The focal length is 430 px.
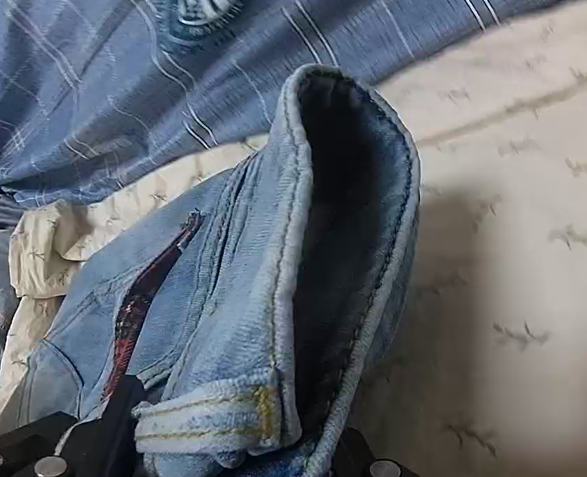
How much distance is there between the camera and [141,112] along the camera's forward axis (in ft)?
1.506

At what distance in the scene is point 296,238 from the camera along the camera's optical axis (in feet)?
0.314

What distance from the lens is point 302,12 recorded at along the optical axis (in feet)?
1.203

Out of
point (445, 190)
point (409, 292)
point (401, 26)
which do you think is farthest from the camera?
point (401, 26)

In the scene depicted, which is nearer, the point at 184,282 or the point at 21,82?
the point at 184,282

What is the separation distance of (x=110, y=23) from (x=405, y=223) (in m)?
0.490

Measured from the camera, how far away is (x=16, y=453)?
0.430 feet

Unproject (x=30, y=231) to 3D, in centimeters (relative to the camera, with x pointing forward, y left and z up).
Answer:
(46.2, 32.6, 1.4)

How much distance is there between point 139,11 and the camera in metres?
0.435

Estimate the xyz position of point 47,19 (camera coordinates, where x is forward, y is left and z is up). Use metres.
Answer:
(0.459, 0.318, 0.312)

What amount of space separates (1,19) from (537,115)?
670mm

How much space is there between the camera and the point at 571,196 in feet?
0.619

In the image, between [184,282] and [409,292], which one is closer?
[184,282]

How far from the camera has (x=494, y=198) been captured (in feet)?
0.723

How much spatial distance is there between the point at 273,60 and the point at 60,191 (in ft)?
1.227

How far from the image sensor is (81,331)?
21.2 cm

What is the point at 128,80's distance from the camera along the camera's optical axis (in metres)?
0.431

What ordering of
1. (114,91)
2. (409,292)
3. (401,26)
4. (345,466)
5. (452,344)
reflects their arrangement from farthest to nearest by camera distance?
(114,91) → (401,26) → (409,292) → (452,344) → (345,466)

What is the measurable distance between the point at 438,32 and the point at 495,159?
0.159m

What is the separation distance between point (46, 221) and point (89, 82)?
0.635 ft

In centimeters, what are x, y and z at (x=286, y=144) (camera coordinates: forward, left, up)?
(11.9, 0.1, 2.6)

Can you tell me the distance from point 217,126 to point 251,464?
412 mm

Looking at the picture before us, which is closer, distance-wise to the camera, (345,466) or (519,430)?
(345,466)
